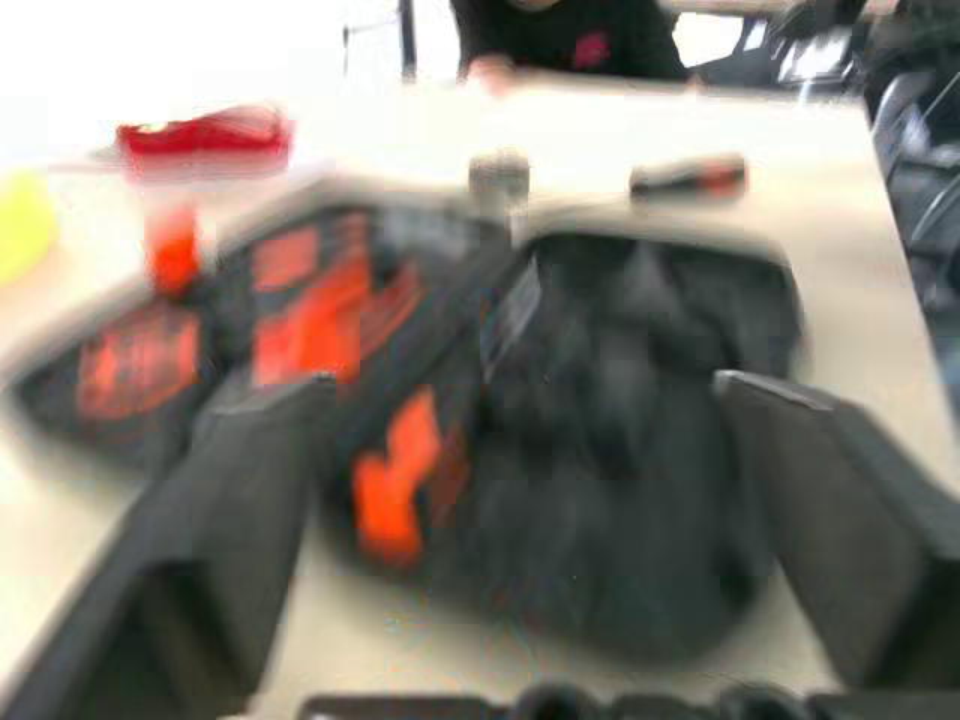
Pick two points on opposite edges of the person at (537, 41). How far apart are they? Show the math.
Physical span ≈ 33.2 cm
Edges: (459, 41), (674, 41)
Span in the image = 674 − 459 = 215 px
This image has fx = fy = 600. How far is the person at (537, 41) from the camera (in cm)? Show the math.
Depth = focal length × physical span / span in the image = 600 × 33.2 / 215 = 92.7 cm
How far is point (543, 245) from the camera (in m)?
0.33
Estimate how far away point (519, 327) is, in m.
0.27
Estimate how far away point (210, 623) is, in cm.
6.7
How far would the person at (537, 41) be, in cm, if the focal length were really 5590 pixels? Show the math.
Depth = focal length × physical span / span in the image = 5590 × 33.2 / 215 = 863.2 cm
